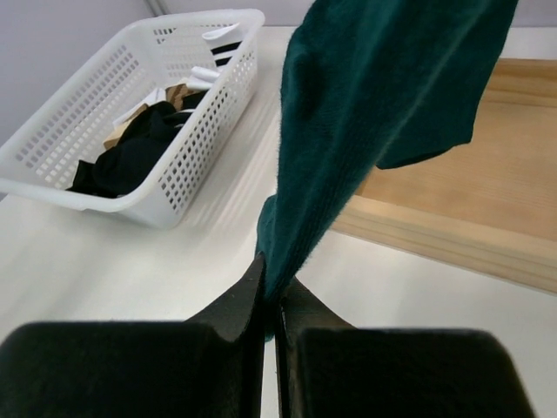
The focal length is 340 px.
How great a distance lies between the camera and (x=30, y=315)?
1.291 feet

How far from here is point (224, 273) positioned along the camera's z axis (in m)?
0.360

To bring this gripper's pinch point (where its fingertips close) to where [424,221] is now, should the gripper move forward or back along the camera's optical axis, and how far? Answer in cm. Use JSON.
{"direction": "forward", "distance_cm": 13.2}

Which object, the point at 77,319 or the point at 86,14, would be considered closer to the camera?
the point at 77,319

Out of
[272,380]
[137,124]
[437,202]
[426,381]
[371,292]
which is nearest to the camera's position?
[426,381]

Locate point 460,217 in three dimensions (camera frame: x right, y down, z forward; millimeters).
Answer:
(175, 5, 324)

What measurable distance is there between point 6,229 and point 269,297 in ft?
1.850

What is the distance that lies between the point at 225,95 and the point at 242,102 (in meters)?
0.063

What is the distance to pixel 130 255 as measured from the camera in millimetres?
408

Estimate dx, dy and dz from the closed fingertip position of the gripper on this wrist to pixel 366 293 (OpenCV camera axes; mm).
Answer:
(84, 54, 160)

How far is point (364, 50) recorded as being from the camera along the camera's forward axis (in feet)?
0.272

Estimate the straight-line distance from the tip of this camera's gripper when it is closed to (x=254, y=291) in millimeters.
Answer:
48

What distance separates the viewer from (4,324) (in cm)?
39.6

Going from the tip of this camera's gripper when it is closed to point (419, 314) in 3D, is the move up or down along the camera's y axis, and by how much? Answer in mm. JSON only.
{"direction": "down", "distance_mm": 67}

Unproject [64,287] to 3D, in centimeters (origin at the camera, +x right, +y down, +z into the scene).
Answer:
(-25.6, 9.1, 40.4)

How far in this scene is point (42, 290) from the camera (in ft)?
1.351

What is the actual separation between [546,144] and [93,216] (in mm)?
548

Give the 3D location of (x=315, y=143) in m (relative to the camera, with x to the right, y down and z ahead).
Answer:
(0.010, -0.018, 0.088)

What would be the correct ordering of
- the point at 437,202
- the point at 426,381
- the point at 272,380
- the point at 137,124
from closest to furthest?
the point at 426,381 → the point at 272,380 → the point at 437,202 → the point at 137,124

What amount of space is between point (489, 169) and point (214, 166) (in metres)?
0.324

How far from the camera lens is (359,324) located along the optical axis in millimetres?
295

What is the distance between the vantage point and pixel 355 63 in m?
0.084

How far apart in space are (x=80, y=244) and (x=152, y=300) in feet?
0.509

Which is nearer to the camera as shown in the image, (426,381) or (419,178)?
(426,381)

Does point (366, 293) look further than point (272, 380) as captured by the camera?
Yes

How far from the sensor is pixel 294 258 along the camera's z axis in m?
0.091

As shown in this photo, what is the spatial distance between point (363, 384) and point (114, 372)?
0.023 m
